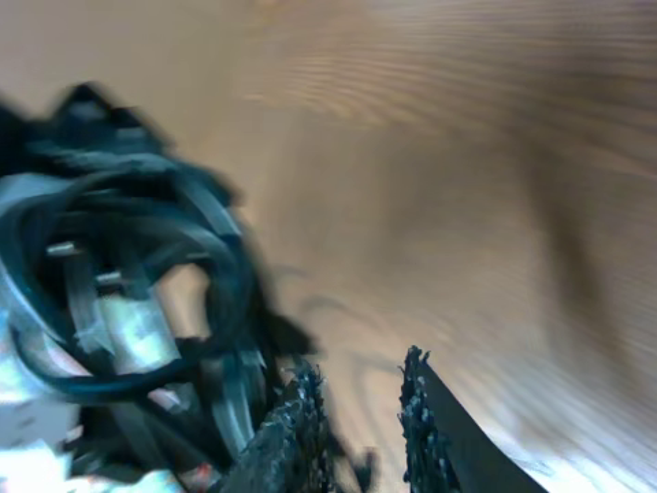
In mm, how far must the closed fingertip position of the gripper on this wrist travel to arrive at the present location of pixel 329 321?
358

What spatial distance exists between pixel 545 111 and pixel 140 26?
2.558 ft

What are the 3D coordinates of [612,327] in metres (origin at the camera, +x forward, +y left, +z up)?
(0.245, -0.162, -0.046)

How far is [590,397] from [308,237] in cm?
34.5

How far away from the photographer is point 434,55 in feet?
1.44

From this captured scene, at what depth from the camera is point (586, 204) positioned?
0.28 meters

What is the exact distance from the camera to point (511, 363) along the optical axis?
286 millimetres

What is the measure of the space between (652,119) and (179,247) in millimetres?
279

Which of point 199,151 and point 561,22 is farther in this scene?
point 199,151

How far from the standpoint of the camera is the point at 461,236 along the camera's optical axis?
1.146 feet

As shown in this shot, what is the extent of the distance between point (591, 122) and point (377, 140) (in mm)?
226

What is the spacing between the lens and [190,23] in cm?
86.2

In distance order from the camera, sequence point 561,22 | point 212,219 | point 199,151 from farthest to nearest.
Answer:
point 199,151, point 561,22, point 212,219

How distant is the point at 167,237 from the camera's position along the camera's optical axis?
0.494 ft

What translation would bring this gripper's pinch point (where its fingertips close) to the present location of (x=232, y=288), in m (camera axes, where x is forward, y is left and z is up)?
(0.058, 0.036, 0.020)

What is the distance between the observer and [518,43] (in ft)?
1.18

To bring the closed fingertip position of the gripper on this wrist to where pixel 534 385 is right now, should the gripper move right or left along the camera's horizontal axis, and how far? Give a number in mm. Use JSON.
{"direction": "right", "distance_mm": 125}

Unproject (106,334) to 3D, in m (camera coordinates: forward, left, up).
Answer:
(0.162, 0.080, -0.032)

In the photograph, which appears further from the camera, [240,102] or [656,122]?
[240,102]

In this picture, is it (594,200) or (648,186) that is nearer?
(648,186)

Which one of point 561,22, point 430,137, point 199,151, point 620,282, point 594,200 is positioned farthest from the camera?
point 199,151

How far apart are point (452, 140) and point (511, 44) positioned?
0.297ft

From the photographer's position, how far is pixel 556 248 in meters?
0.28

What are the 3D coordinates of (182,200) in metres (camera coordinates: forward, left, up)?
(0.148, 0.048, 0.015)

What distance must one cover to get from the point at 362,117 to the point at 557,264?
0.30m

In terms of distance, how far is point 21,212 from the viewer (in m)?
0.15

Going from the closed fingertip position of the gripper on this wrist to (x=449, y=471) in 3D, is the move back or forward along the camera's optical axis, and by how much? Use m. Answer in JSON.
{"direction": "back", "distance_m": 0.037}
